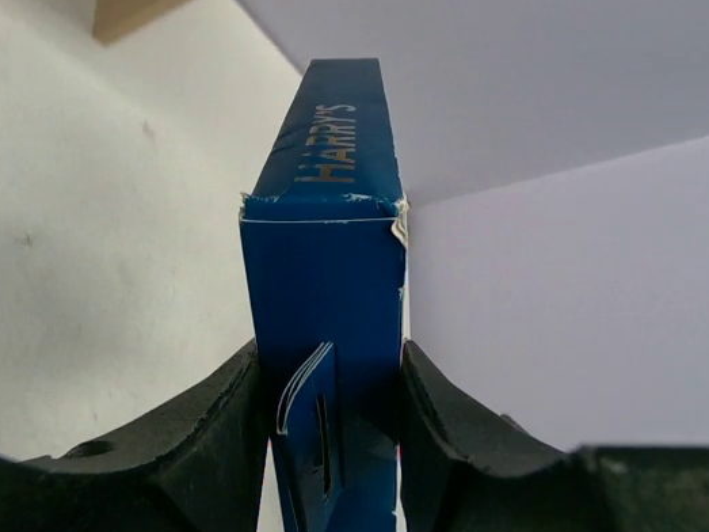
How much distance separates the camera from the surface at 461,308? (Unit: centimetres) 102.4 cm
what depth is the surface at 561,190 at
(Unit: centimetres) 101.1 cm
Who is nearer to the camera, the surface at 22,192 or the surface at 544,2? The surface at 22,192
Checking: how far is the surface at 448,463 from my camera right now? (Unit: centimetres) 6.7 cm
I want to know how far the surface at 87,390 is from the camera. (Unit: centimetres) 40.0 cm
Camera distance of the surface at 233,346? (Unit: centimetres) 55.6 cm
